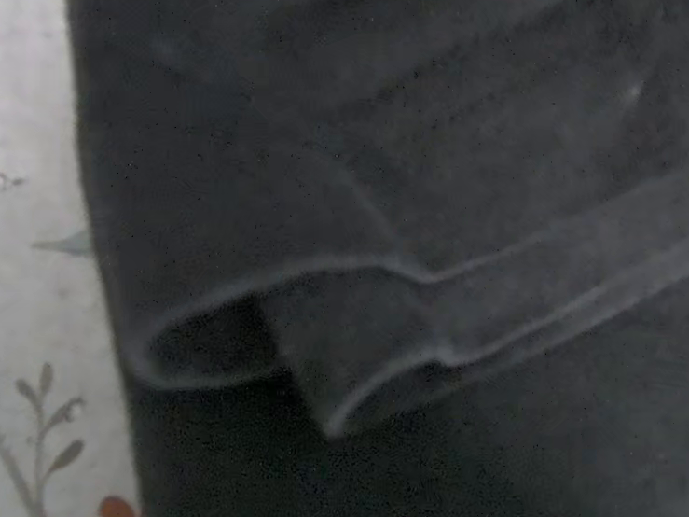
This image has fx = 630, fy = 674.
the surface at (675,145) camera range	0.07 m
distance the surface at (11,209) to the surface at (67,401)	0.03 m
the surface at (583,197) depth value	0.07 m
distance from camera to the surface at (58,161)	0.10 m
